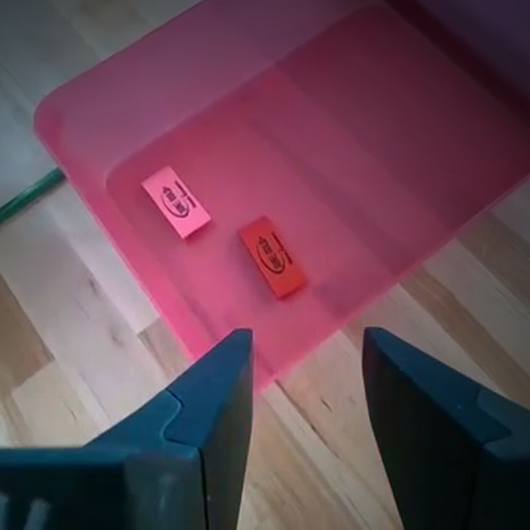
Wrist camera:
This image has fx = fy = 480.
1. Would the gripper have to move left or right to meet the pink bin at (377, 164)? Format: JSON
{"estimate": "right"}
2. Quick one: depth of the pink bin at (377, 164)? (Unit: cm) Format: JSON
{"estimate_cm": 30.0}
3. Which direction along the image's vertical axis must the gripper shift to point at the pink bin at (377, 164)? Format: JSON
{"estimate": "up"}
